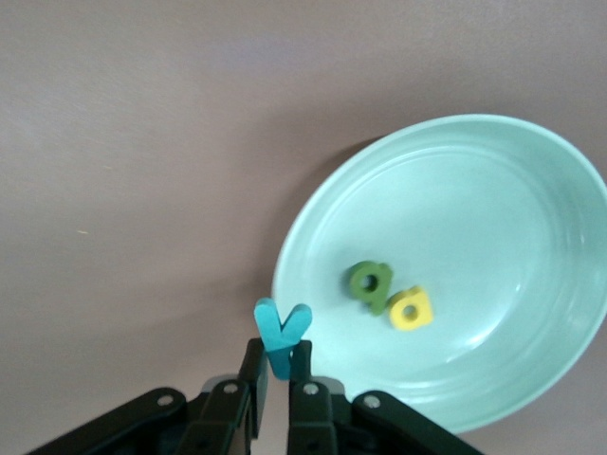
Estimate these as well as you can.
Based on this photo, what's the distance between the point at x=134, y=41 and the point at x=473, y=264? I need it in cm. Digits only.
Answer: 22.3
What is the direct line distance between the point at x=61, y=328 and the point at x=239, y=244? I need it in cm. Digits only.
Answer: 11.9
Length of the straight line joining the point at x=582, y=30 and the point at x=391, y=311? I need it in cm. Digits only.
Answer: 18.4
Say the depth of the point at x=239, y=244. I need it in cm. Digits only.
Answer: 21.1
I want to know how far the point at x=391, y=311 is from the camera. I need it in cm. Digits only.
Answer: 22.2
